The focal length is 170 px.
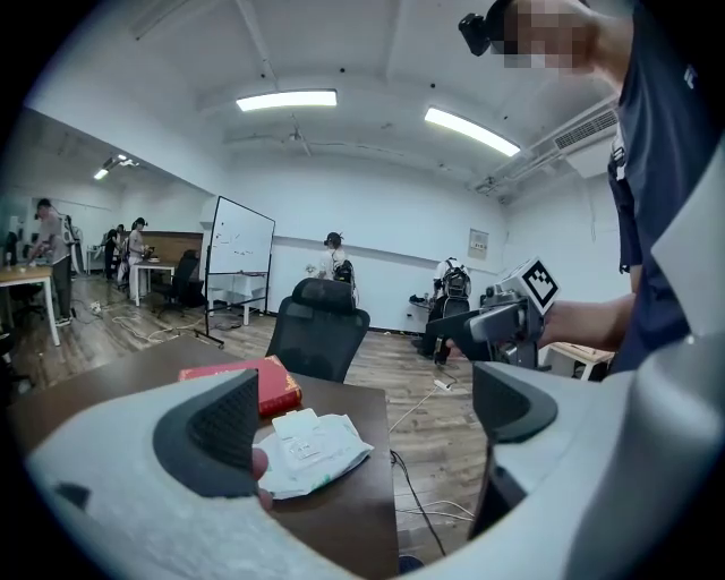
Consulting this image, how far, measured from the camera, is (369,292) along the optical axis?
307.6cm

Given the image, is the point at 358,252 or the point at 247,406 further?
the point at 358,252

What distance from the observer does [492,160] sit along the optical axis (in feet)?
6.752

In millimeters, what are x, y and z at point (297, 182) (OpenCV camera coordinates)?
(-1266, -1897, 2703)

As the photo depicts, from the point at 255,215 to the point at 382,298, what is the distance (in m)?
2.501

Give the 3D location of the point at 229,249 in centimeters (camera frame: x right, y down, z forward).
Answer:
(-179.3, -48.9, 185.4)

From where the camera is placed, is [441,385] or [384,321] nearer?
[441,385]

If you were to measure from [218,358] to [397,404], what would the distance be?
1461 mm

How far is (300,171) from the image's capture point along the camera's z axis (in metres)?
2.675

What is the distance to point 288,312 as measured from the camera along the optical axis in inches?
36.16

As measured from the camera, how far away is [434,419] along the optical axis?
1.186m

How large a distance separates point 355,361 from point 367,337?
883mm

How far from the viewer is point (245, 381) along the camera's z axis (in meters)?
0.077

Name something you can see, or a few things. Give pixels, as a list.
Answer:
- pack (306, 452)

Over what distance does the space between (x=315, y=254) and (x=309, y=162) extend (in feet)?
5.715

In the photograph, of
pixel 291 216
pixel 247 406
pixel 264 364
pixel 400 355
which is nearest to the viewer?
pixel 247 406

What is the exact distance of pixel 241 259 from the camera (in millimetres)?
2129

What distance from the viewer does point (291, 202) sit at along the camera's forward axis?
2747 millimetres
